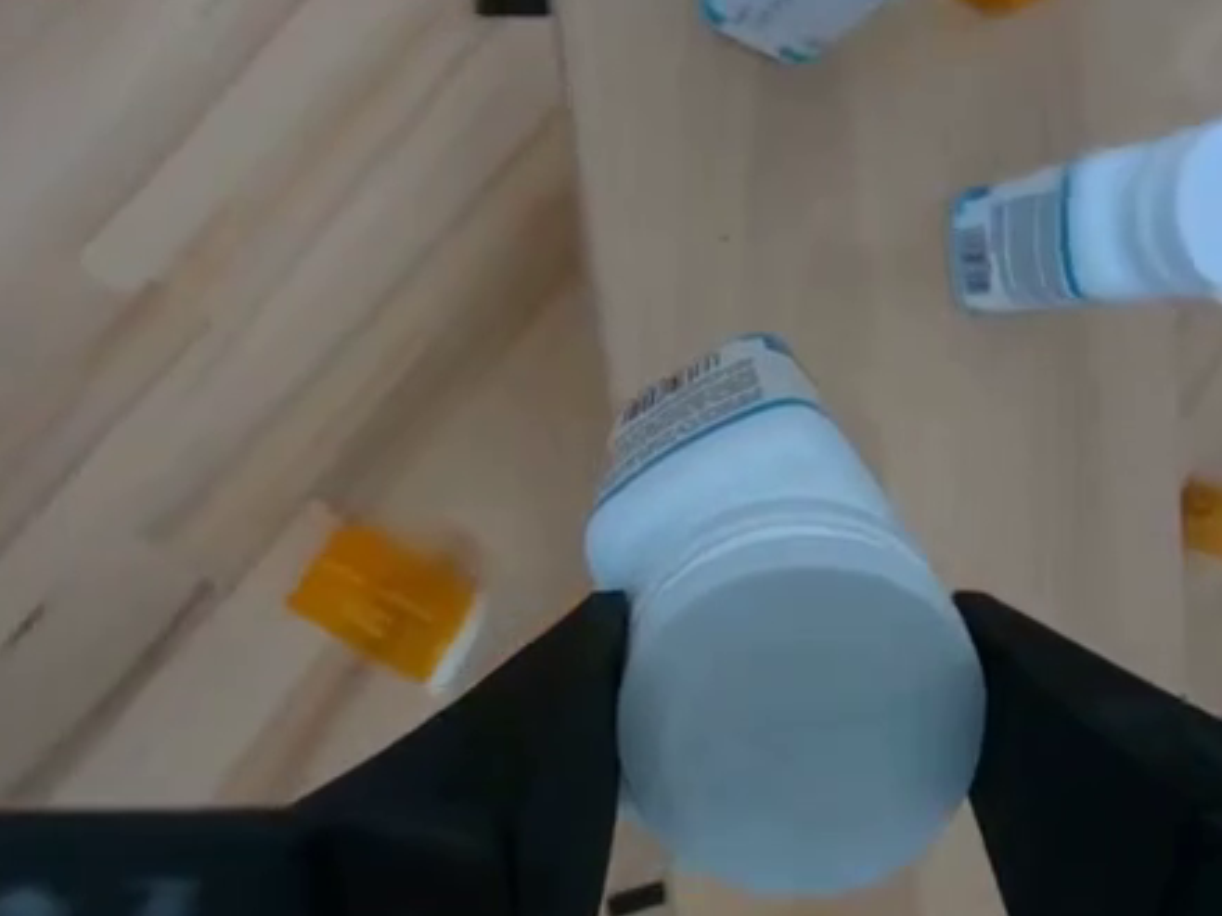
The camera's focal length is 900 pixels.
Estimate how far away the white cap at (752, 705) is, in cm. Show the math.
True size ≈ 3.6 cm
Edge pixels: (622, 689), (981, 734)
Size in the image = √((981 − 622)² + (734 − 689)²) = 362 px
Depth = focal length × true size ÷ size in the image = 900 × 3.6 ÷ 362 = 9.0 cm
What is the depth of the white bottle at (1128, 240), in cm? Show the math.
True size ≈ 3.5 cm
Edge pixels: (1126, 148), (1130, 299)
Size in the image = √((1130 − 1126)² + (299 − 148)²) = 151 px
Depth = focal length × true size ÷ size in the image = 900 × 3.5 ÷ 151 = 20.9 cm
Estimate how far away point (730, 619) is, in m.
0.086
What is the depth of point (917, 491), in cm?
28.0
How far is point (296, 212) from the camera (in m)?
0.347
